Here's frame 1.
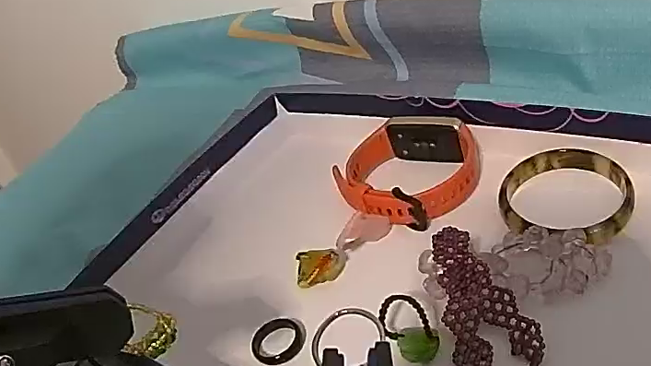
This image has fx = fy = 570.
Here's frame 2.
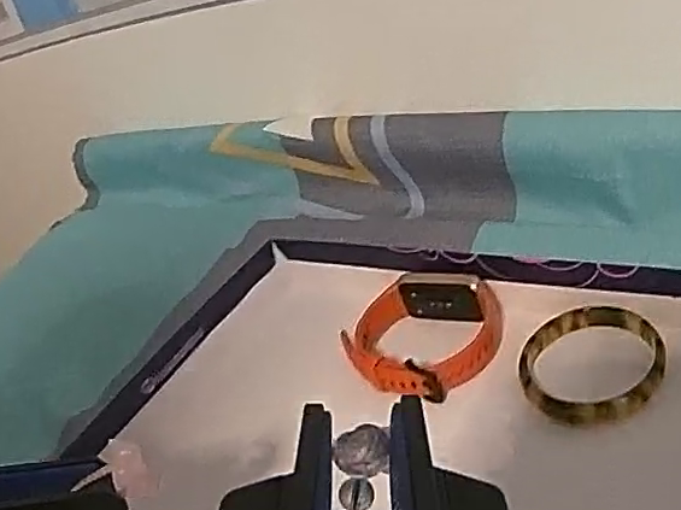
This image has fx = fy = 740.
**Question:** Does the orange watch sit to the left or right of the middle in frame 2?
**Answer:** right

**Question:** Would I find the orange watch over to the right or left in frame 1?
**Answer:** right

